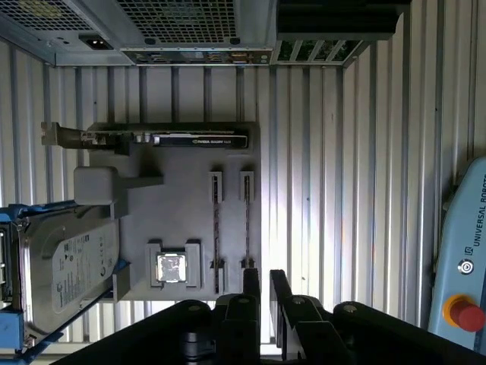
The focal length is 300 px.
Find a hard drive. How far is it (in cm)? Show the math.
Location: (63, 251)
Edges: (59, 209), (62, 327)
Apparent size = √((62 − 59)² + (327 − 209)²) = 118 px
Actual size ≈ 10.0 cm
Depth = focal length × actual size / apparent size = 300 × 10.0 / 118 = 25.4 cm
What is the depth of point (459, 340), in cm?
33.6
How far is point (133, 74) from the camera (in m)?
0.358
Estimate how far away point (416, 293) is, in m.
0.371
